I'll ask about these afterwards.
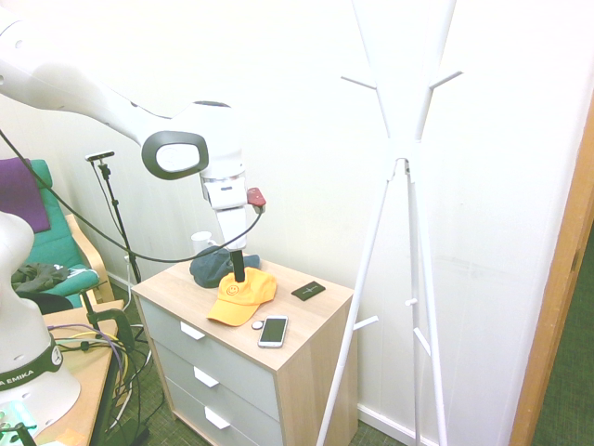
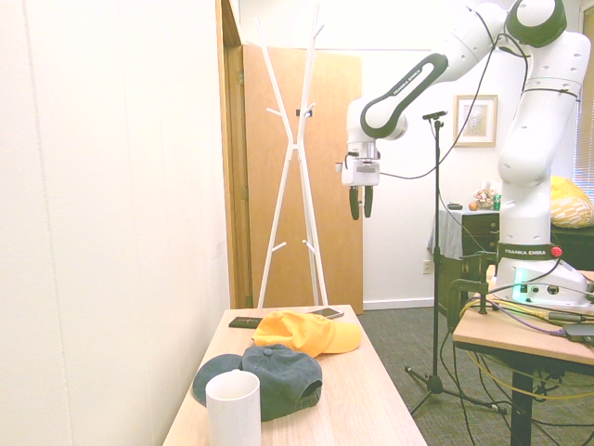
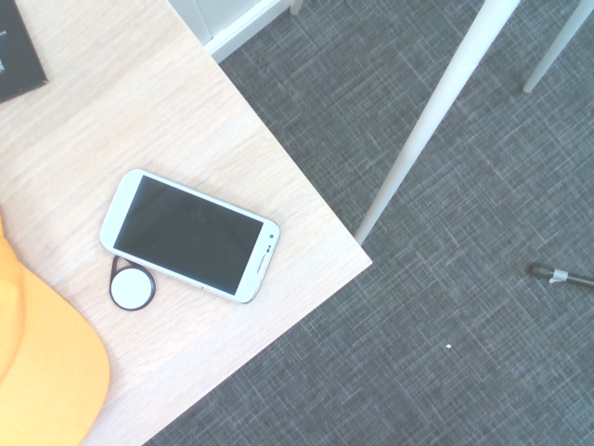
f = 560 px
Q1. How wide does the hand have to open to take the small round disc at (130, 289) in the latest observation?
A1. 3.5 cm

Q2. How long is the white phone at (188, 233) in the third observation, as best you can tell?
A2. 12.7 cm

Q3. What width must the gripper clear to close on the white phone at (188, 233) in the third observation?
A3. 6.6 cm

